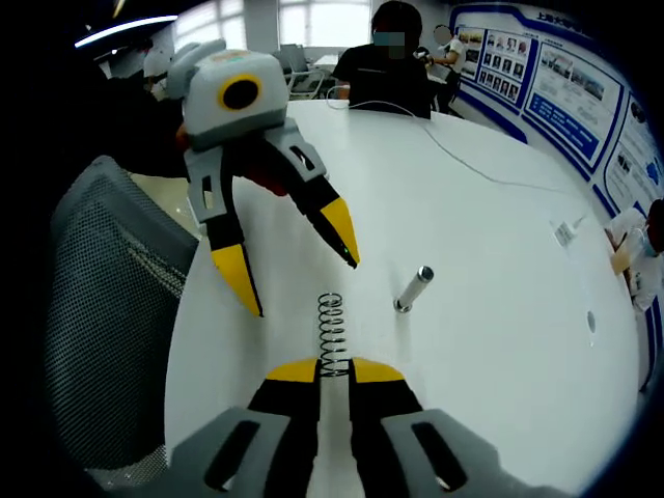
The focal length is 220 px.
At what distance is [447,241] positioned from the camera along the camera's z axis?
0.230 metres

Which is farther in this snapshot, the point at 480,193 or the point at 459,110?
the point at 459,110

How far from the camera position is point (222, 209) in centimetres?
12.4

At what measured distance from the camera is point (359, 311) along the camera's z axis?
183 mm

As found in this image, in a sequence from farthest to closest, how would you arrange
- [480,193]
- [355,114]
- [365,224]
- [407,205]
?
1. [355,114]
2. [480,193]
3. [407,205]
4. [365,224]

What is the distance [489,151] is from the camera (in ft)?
1.313

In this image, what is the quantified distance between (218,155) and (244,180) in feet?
0.564

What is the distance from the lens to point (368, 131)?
38.7 centimetres

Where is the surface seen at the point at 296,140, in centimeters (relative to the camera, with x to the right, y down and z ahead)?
(-3.0, -8.9, 15.0)

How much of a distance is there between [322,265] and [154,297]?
19.0 cm

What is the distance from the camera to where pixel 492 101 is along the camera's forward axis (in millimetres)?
1813

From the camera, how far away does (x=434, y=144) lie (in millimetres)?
376

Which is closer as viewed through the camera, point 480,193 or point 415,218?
point 415,218

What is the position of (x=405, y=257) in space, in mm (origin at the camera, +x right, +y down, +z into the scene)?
(71, 2, 216)

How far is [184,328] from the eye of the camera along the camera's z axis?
0.165m

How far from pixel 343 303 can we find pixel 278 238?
9.8cm

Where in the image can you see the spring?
(330, 333)

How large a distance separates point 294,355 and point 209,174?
149 millimetres
